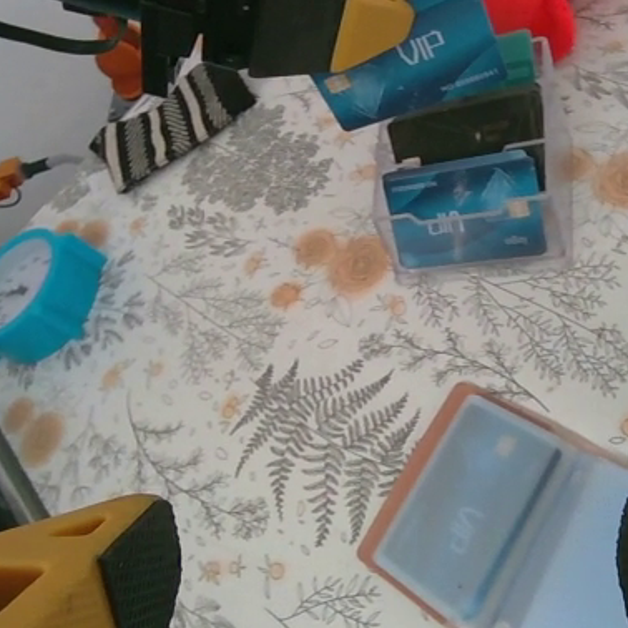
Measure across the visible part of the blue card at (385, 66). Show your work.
Real span ~ 8.1 cm
Edge pixels: (320, 92), (490, 26)
Span in pixels = sqrt((490 - 320)**2 + (92 - 26)**2) = 182 px
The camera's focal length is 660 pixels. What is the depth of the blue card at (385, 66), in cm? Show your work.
Depth = focal length * real span / span in pixels = 660 * 8.1 / 182 = 29.4 cm
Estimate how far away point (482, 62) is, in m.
0.299
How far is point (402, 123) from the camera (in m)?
0.384
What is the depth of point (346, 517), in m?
0.345
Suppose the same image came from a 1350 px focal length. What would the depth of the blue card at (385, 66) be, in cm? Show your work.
Depth = focal length * real span / span in pixels = 1350 * 8.1 / 182 = 60.1 cm
